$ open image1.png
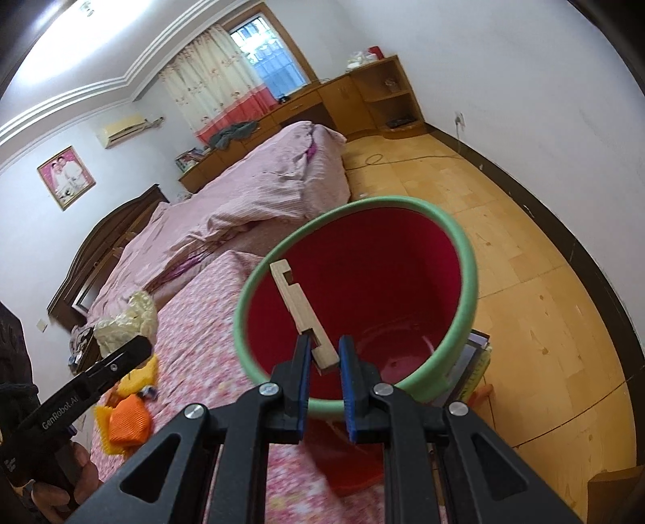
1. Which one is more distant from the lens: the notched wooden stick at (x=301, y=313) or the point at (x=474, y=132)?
The point at (x=474, y=132).
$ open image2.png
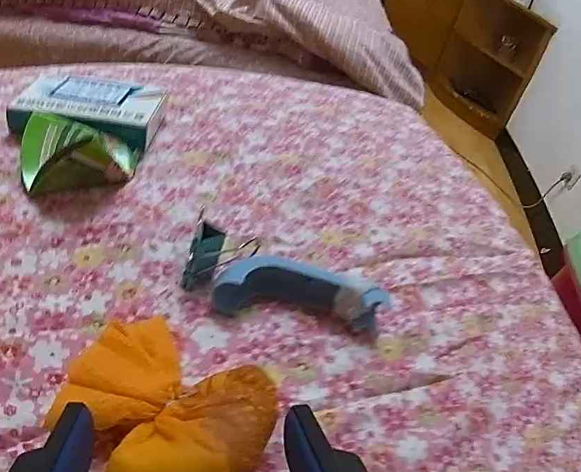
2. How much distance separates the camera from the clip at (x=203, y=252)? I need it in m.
About 0.17 m.
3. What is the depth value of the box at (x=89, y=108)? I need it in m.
About 0.22 m.
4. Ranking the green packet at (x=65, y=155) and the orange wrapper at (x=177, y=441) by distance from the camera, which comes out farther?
The green packet.
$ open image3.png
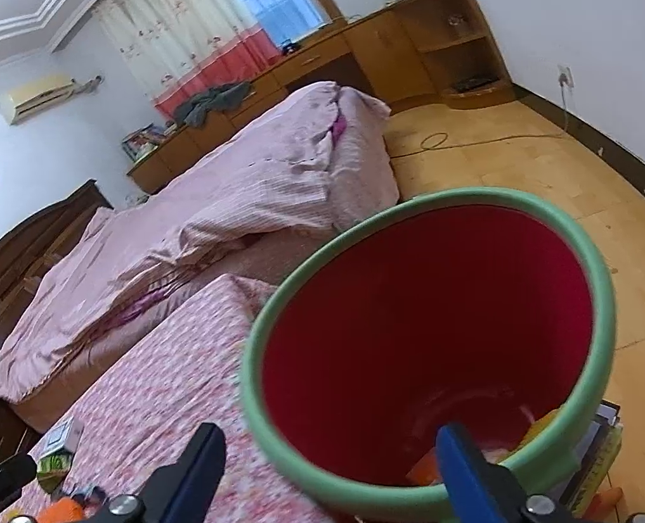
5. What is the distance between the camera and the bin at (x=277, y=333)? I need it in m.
About 0.29 m.
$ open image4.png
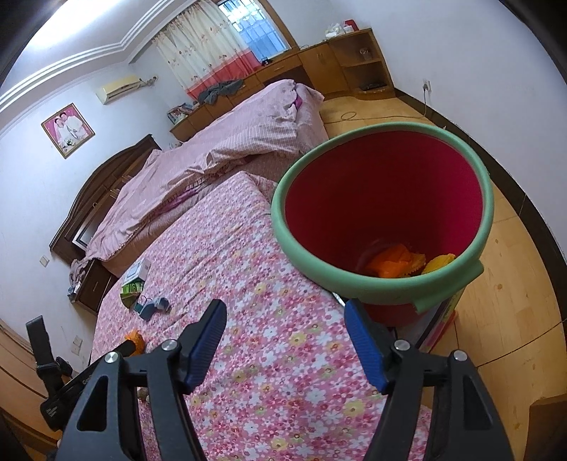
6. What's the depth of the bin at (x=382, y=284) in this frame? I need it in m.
About 0.15 m.
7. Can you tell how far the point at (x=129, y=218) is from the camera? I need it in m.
About 1.24 m.
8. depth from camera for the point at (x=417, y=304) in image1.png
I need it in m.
About 0.36 m.
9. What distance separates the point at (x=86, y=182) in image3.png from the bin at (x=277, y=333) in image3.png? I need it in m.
About 3.28 m.
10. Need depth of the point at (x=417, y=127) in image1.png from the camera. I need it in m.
About 1.85 m.
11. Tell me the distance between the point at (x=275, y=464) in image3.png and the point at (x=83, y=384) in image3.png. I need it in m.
About 1.27 m.
